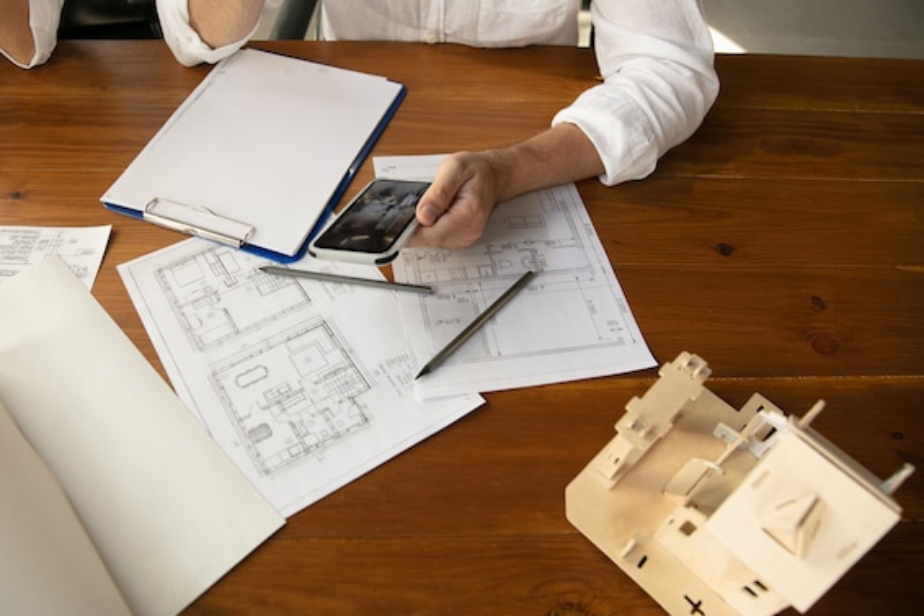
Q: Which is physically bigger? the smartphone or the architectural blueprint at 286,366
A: the architectural blueprint
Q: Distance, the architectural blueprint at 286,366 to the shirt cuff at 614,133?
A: 42.9 cm
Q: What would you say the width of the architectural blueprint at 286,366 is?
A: 20.6 cm
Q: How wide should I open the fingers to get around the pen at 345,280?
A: 0.7 cm
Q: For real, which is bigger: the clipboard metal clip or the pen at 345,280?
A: the pen
